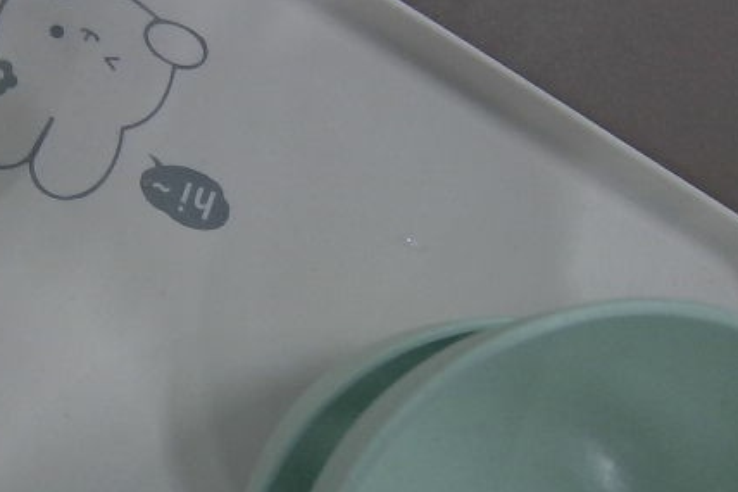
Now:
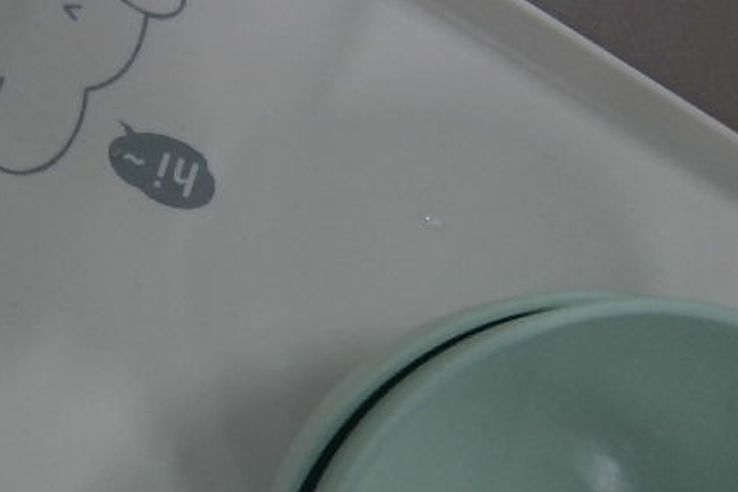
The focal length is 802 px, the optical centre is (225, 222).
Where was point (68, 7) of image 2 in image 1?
[108, 59]
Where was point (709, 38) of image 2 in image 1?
[653, 89]
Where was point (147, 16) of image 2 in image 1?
[174, 67]
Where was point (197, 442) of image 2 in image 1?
[210, 428]
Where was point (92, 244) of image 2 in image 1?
[124, 258]
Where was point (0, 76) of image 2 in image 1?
[51, 117]
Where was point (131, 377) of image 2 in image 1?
[156, 371]
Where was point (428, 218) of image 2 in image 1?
[409, 240]
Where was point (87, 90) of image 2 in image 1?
[123, 129]
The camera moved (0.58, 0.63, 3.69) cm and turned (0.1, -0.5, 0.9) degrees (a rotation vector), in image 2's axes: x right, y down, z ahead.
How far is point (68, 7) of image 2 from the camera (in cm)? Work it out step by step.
Same point in image 1: (108, 59)
Lens distortion: small
With the camera's turn undone = (108, 59) rotated by (-0.1, 0.5, -0.9) degrees = (113, 62)
Shift in y = 62 - 7 = 55 px
Pixels from centre = 62 - 222 = -160 px
Depth = (focal length * move down - pixels from centre * move ahead) / shift = (802 * 0.63 - (-160) * 3.69) / 55 = (505.26 - (-590.4)) / 55 = 1095.66 / 55 = 19.9 cm
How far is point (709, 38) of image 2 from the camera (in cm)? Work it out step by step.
Same point in image 1: (653, 89)
Lens distortion: small
With the camera's turn undone = (653, 89) rotated by (-0.1, 0.5, -0.9) degrees = (660, 83)
Shift in x = 660 - 709 = -49 px
Pixels from centre = 660 - 225 = 435 px
Depth = (focal length * move right - pixels from centre * move ahead) / shift = (802 * 0.58 - 435 * 3.69) / (-49) = (465.16 - 1605.15) / (-49) = -1139.99 / (-49) = 23.3 cm
